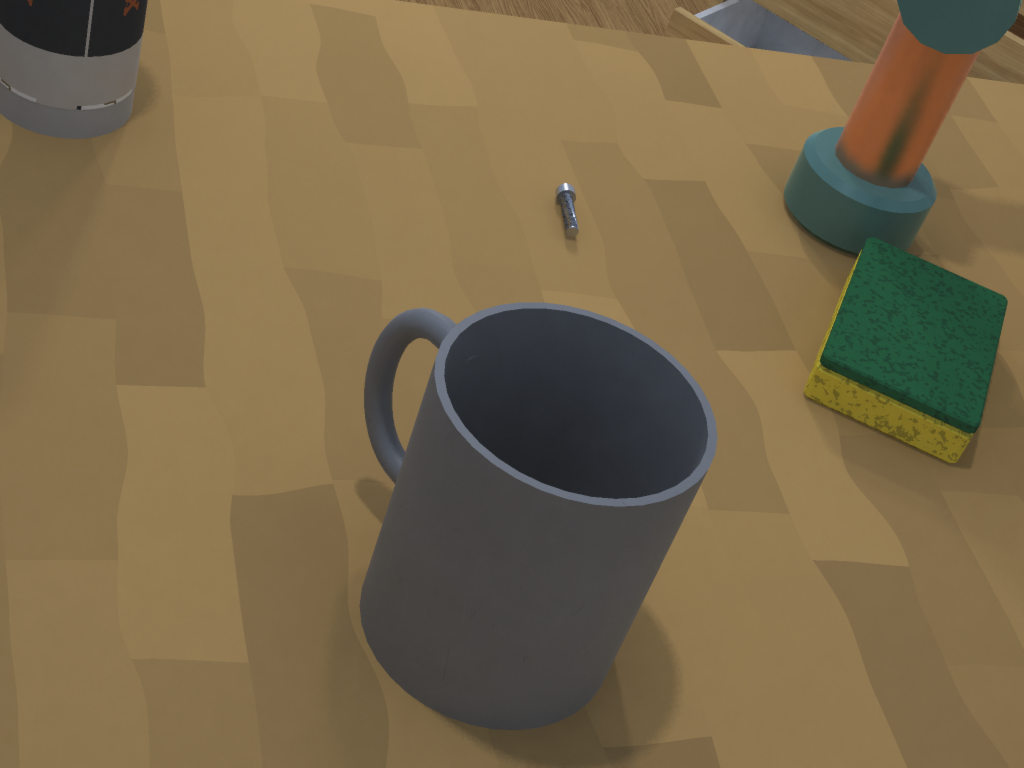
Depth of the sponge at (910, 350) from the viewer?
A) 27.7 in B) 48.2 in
A)
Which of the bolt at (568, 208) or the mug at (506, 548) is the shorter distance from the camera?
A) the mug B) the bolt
A)
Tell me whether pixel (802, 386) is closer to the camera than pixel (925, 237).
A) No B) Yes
B)
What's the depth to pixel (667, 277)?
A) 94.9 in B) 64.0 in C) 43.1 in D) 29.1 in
D)
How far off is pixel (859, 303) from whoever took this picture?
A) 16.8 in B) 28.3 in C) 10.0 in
B)
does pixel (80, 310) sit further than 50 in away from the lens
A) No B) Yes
A)
